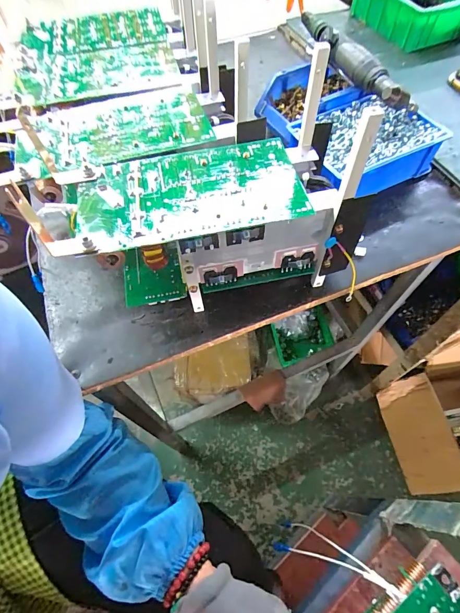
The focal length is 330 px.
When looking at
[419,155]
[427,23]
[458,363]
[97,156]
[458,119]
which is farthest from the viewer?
[458,363]

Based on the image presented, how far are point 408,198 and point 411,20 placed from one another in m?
0.451

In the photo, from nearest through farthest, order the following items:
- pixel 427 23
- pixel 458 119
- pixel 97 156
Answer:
pixel 97 156
pixel 458 119
pixel 427 23

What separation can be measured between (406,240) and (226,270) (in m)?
0.278

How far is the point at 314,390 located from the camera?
1.063 m

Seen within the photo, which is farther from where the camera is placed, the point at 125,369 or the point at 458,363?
the point at 458,363

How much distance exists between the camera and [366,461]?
100.5cm

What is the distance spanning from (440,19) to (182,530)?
1.001 meters

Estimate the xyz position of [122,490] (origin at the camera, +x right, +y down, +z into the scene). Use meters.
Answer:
(-0.118, 0.201, 0.358)

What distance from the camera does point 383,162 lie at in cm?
46.0

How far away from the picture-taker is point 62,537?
38.7 cm

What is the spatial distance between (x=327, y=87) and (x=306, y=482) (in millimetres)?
1009

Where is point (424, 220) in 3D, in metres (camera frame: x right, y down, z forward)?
(0.289, -0.127, 0.485)

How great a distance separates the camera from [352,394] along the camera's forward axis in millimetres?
1109

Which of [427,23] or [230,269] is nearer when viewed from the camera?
[230,269]

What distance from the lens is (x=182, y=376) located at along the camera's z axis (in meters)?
0.971

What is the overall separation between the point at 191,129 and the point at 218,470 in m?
0.942

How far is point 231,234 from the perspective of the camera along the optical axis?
31.5cm

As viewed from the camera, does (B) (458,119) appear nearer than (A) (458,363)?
Yes

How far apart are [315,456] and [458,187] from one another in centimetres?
84.2

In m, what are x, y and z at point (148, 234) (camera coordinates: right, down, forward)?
(-0.075, -0.067, 0.303)

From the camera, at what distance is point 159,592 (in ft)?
1.095

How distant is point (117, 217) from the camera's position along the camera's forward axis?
313 millimetres
